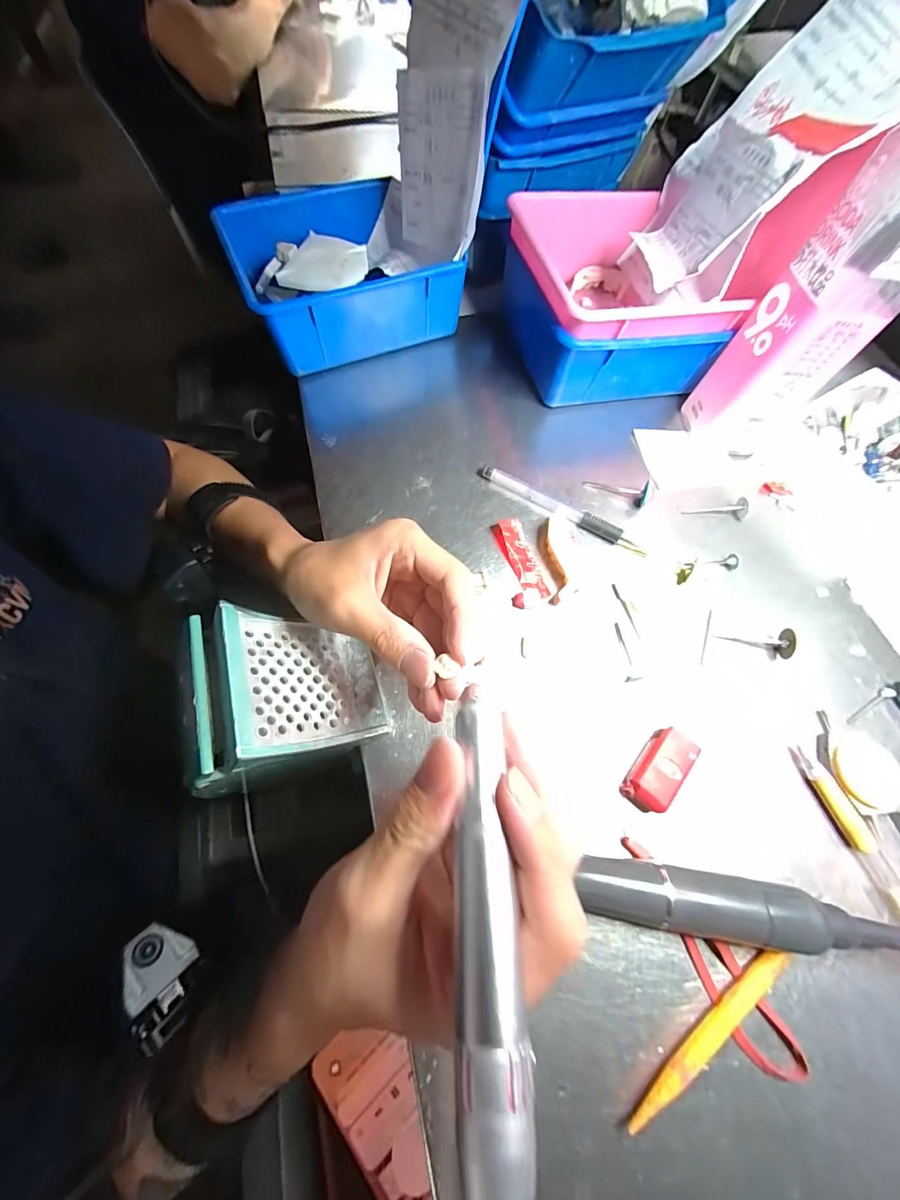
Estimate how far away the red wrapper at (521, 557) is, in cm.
28.2
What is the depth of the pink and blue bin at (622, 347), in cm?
34.4
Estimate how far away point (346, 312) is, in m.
0.33
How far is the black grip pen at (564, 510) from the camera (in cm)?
30.1
